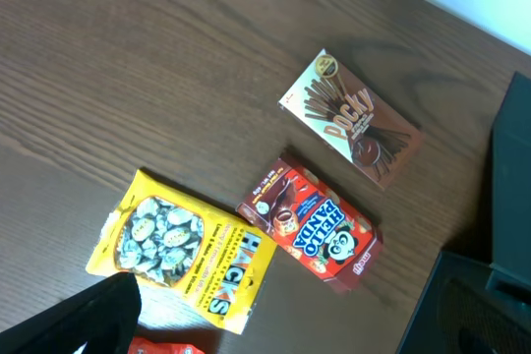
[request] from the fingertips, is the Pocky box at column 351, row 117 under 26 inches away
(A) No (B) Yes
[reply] B
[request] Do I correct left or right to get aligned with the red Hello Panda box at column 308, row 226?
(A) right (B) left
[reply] A
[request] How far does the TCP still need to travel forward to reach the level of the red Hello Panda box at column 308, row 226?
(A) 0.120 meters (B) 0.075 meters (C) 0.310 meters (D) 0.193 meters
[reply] D
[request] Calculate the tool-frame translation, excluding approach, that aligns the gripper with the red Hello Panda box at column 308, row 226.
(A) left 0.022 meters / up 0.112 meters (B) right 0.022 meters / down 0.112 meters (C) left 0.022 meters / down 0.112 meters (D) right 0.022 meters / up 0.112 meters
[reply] B
